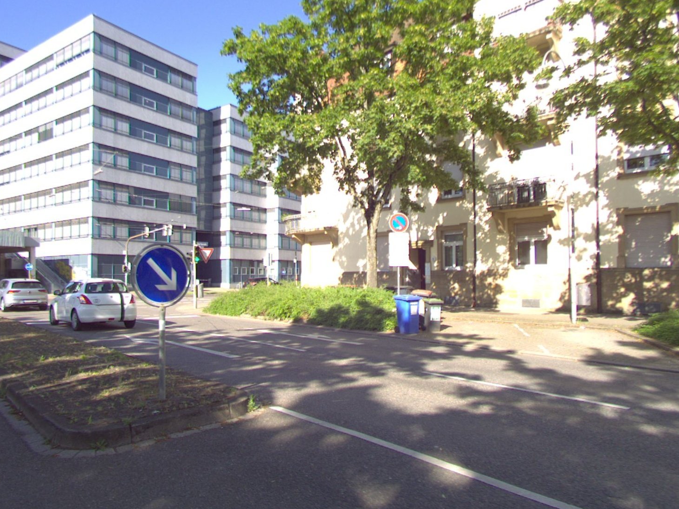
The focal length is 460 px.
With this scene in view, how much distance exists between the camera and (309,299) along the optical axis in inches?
638

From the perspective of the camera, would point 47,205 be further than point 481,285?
Yes

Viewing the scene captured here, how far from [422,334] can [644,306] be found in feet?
30.9

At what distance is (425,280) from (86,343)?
16.3m

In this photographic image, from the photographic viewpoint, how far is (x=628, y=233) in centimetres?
1753

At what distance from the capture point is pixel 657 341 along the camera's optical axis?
35.4 feet

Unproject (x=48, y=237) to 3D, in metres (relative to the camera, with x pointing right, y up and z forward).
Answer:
(-33.11, 1.91, 51.34)

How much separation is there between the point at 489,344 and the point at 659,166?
7.90m

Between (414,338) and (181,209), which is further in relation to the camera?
(181,209)

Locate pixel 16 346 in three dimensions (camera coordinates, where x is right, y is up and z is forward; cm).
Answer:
(-610, -170, 846)

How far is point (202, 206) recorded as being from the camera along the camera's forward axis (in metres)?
62.0

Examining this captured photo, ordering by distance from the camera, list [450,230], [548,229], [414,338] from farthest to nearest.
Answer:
1. [450,230]
2. [548,229]
3. [414,338]

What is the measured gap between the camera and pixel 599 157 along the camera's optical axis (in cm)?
1810

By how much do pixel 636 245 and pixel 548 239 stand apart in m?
3.01

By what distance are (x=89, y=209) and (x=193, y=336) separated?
4122 cm

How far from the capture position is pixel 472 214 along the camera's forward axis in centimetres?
2177

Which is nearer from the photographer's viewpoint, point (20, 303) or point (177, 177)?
point (20, 303)

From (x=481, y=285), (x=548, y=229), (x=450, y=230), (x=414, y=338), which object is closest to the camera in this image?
(x=414, y=338)

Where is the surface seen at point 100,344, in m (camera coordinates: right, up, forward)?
(-5.47, -2.00, 10.36)

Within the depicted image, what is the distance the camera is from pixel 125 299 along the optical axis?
13.5m

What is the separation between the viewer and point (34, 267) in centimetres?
4632

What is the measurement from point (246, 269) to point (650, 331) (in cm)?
5675

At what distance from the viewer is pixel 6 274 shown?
56.3m
